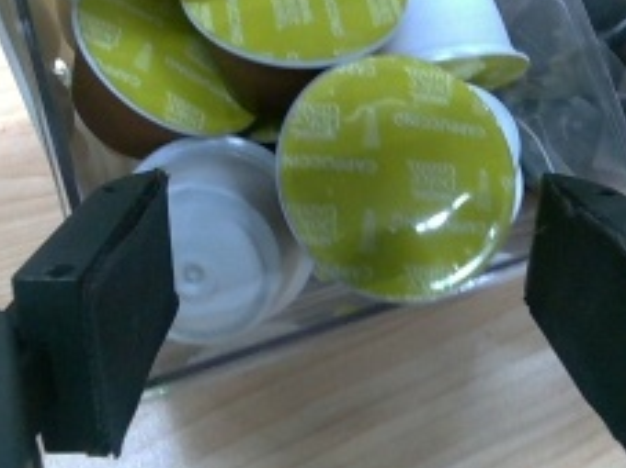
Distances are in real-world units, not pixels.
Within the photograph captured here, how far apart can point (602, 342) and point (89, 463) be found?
149 mm

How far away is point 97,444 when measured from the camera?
0.257ft

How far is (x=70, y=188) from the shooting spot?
10.4cm

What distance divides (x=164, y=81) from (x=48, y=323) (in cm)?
8.6

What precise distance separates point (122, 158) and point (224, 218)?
0.05 m

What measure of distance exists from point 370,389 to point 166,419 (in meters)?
0.06

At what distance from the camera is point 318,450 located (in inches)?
7.17

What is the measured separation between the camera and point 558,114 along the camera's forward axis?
17.8 cm

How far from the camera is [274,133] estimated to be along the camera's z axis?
0.511ft

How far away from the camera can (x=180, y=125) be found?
0.14 metres

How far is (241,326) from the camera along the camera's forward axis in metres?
0.13

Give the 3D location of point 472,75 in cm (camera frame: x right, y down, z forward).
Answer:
(4.3, -4.3, 16.0)

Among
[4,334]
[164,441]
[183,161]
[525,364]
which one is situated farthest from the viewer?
[525,364]

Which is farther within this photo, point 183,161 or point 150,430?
point 150,430

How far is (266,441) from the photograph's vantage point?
0.18 meters

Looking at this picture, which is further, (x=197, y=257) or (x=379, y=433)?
(x=379, y=433)

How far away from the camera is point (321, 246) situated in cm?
11.9

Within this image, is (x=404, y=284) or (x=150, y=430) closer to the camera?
(x=404, y=284)

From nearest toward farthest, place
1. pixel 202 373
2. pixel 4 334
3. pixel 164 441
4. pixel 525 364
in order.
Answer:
pixel 4 334 → pixel 202 373 → pixel 164 441 → pixel 525 364

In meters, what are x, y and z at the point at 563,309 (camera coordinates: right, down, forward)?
(0.040, 0.012, 0.096)

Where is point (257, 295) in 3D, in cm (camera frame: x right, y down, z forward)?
(-1.2, 1.3, 13.1)

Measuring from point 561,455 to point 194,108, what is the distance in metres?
0.15

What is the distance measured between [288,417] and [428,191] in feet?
0.32
